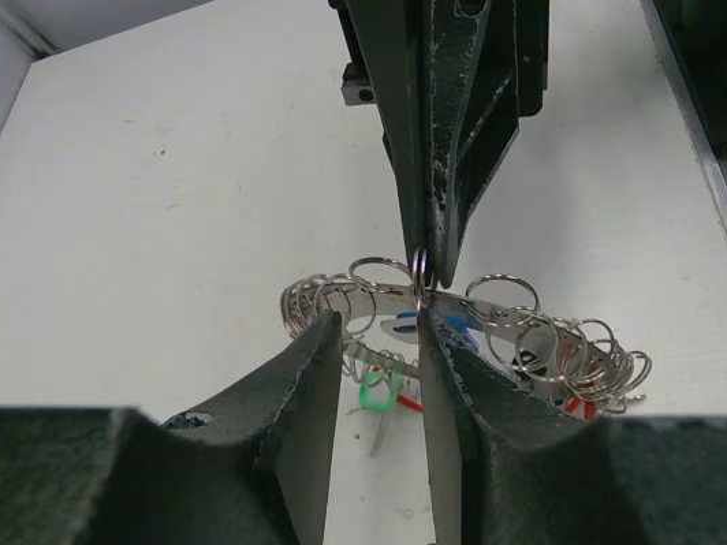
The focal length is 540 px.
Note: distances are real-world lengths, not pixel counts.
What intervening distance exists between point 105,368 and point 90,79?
1.237 ft

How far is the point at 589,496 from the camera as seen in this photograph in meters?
0.035

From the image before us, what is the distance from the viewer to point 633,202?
1.105 feet

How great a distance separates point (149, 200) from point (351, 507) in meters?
0.333

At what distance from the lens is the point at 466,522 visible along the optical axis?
0.209ft

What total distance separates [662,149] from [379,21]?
0.277m

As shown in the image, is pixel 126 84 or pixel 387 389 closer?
pixel 387 389

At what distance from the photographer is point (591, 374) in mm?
182

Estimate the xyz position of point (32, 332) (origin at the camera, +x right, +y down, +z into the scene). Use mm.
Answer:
(-289, 52, 475)

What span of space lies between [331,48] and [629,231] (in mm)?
323

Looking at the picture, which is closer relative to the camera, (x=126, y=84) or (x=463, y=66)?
(x=463, y=66)

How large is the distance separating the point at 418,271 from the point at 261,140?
1.184 ft

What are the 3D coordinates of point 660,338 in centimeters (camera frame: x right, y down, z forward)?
(16.9, 3.7, 29.8)

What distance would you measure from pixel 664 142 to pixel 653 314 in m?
0.124

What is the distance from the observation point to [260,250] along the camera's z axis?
426 millimetres

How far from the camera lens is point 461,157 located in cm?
16.5

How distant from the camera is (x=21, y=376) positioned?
1.499 ft

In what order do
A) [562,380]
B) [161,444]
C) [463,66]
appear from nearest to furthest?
[161,444] → [463,66] → [562,380]

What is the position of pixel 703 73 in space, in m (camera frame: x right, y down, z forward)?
(0.232, -0.136, 0.351)

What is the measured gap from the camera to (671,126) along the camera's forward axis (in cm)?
35.0

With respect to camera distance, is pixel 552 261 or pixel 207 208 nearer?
pixel 552 261

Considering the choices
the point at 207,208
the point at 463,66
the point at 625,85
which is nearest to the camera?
the point at 463,66

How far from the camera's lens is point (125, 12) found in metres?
0.699
